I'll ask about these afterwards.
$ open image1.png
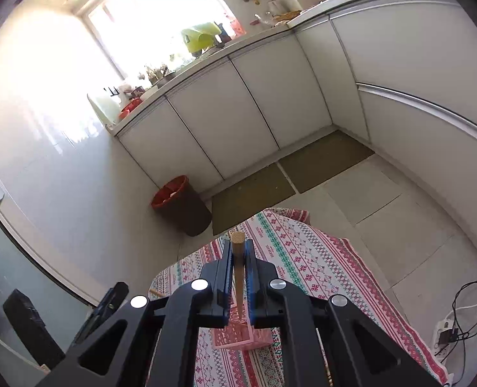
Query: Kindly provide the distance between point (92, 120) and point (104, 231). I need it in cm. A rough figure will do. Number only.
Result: 66
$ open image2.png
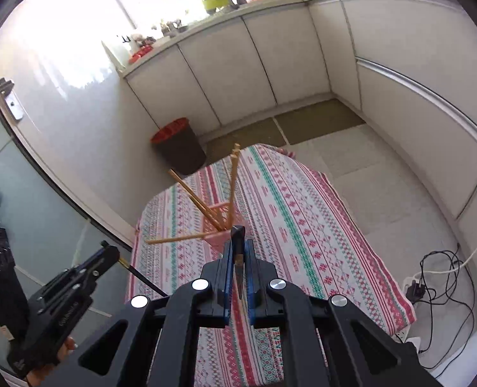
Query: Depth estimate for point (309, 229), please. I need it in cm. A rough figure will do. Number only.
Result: 40
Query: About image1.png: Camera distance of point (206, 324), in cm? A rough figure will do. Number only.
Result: 6
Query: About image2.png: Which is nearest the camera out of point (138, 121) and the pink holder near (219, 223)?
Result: pink holder near (219, 223)
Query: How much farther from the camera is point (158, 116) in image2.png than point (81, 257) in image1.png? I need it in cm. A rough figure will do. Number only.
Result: 70
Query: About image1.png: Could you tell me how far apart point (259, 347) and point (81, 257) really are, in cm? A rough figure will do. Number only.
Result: 63
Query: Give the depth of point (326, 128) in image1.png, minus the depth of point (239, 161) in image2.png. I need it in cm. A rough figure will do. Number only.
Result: 52
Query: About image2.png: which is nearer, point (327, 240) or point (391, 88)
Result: point (327, 240)
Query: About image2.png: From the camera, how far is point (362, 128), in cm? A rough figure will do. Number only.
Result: 89
